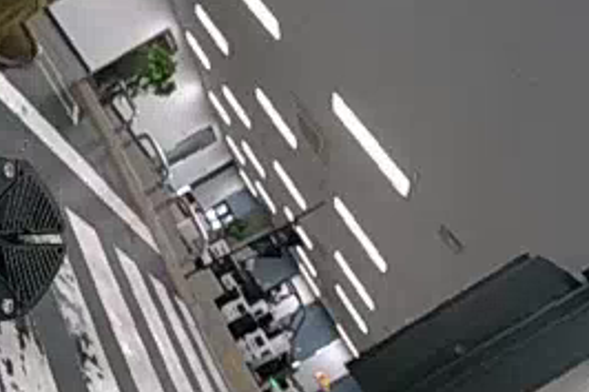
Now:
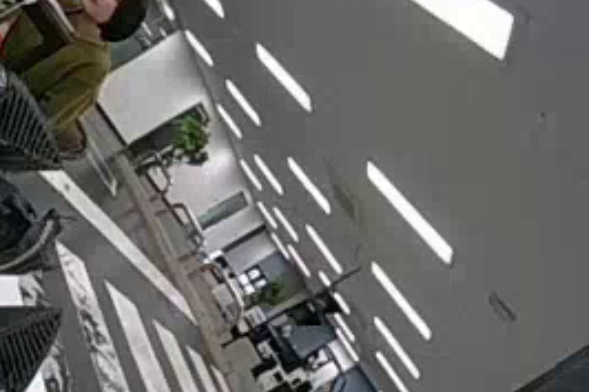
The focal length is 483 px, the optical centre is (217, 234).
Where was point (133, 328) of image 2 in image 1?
[94, 254]
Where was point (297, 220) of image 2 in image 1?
[265, 156]
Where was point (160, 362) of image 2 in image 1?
[121, 287]
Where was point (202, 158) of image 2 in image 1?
[169, 88]
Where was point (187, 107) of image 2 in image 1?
[154, 34]
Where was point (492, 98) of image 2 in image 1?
[455, 25]
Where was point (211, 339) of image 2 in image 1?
[174, 270]
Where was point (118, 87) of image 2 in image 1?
[81, 8]
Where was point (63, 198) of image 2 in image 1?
[19, 121]
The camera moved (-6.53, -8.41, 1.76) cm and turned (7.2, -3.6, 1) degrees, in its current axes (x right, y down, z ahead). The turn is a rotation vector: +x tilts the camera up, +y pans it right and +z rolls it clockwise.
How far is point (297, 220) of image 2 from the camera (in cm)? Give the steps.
Same point in image 1: (265, 156)
Lens distortion: small
Without the rotation = (265, 156) rotated by (-7.2, 3.6, -1) degrees = (294, 216)
Disparity in y = 216 − 220 = -4 px, too small to triangulate
Depth by eye ≈ 785.4 cm
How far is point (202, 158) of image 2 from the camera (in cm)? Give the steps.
Same point in image 1: (169, 88)
Lens distortion: small
Without the rotation = (169, 88) rotated by (-7.2, 3.6, -1) degrees = (199, 153)
Disparity in y = 153 − 158 = -5 px, too small to triangulate
Depth by eye ≈ 811.0 cm
